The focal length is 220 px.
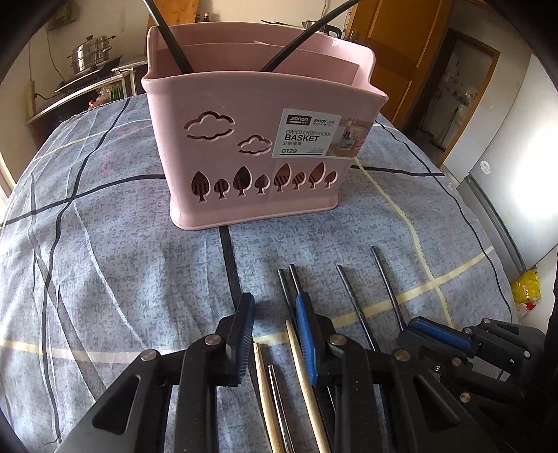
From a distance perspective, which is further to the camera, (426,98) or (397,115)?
(426,98)

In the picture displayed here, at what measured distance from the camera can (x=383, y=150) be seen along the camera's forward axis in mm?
276

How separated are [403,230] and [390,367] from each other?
0.517 feet

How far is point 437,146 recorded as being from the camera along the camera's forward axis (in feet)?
8.52

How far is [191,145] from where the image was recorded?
101 mm

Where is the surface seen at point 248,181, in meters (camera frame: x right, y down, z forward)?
(-0.019, -0.042, 0.140)

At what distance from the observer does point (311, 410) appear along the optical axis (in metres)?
0.10

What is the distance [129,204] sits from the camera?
0.15m

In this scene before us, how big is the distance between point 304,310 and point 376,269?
8.5cm

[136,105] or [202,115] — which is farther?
[136,105]

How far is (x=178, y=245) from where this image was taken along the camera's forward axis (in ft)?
0.46

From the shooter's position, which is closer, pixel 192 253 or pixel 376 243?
pixel 192 253

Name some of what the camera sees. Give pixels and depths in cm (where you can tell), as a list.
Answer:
- pink divided chopstick basket (243, 139): 10.8 cm
- steamer pot (91, 52)

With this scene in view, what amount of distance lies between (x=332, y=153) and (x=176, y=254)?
0.13 meters

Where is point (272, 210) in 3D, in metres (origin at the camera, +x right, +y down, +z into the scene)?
(-0.003, -0.026, 0.165)

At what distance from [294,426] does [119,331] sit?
0.391ft

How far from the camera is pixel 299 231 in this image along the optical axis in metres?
0.16

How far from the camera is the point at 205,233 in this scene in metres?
0.15
